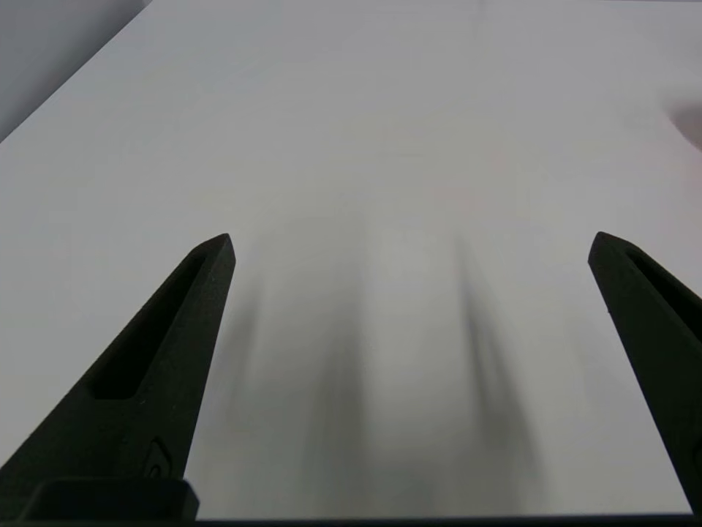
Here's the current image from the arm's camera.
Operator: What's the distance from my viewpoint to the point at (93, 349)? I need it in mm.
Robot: Around 216 mm
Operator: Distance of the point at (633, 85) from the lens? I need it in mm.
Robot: Around 387 mm
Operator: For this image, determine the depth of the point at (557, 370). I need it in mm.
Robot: Around 196 mm
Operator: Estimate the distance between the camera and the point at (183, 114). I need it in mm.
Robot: Around 368 mm
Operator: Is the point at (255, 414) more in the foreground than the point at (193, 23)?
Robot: Yes
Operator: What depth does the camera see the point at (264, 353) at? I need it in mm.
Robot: Around 210 mm
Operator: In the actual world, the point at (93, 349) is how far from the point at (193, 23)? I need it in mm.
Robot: Around 412 mm
